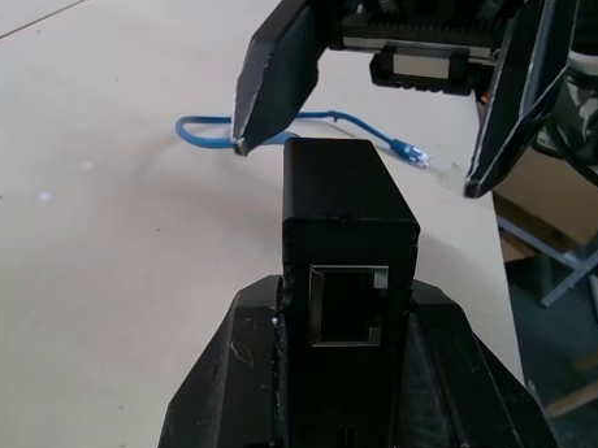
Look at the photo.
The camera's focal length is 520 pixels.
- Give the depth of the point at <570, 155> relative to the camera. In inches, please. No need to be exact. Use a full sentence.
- In camera coordinates, the point at <570, 155> has a depth of 11 inches.
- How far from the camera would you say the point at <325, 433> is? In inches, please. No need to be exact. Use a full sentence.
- The range from the camera to the point at <325, 433> is 3 inches.
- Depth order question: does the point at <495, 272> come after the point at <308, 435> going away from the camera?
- yep
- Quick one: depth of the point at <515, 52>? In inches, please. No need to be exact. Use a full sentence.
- The point at <515, 52> sits 5 inches from the camera.
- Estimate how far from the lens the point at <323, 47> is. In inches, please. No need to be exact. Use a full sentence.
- The point at <323, 47> lies at roughly 7 inches from the camera.
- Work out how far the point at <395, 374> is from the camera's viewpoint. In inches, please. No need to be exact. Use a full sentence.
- In camera coordinates, the point at <395, 374> has a depth of 3 inches.
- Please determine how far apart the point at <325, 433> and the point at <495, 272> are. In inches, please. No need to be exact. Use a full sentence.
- A straight line from the point at <325, 433> to the point at <495, 272> would be 12 inches long.
